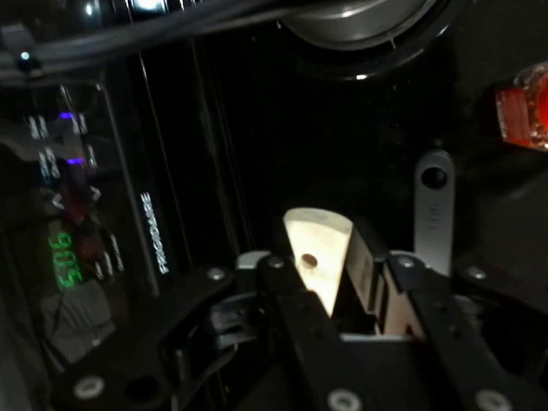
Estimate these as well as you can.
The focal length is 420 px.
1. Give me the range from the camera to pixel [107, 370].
8.2 cm
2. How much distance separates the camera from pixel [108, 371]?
8.2 cm
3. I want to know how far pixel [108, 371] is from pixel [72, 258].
22.4 cm
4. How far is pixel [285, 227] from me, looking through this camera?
15.8 cm
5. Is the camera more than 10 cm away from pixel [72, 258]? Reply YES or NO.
YES
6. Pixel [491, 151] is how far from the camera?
40.1 cm
